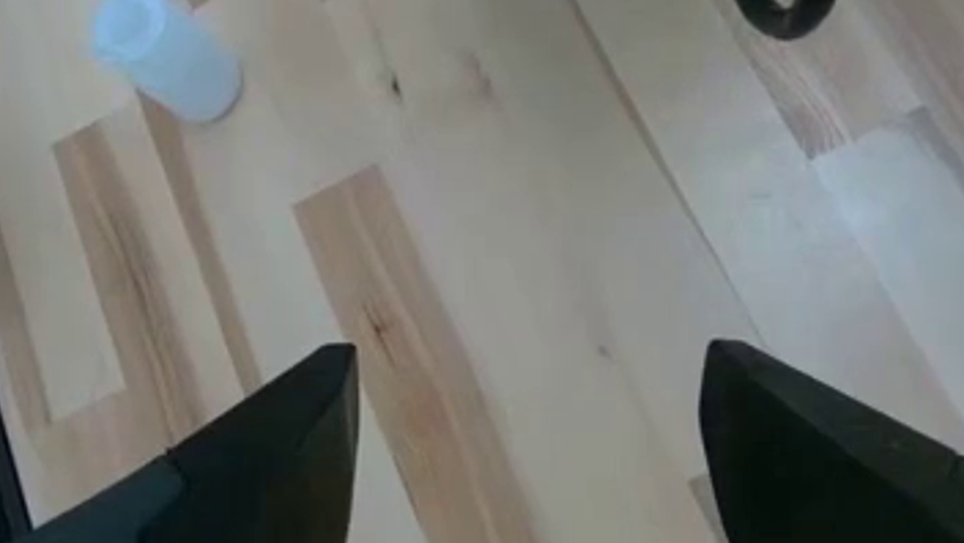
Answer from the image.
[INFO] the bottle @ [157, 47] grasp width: 3.1 centimeters
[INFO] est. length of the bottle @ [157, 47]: 6.2 centimeters
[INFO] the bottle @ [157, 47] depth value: 30.9 centimeters
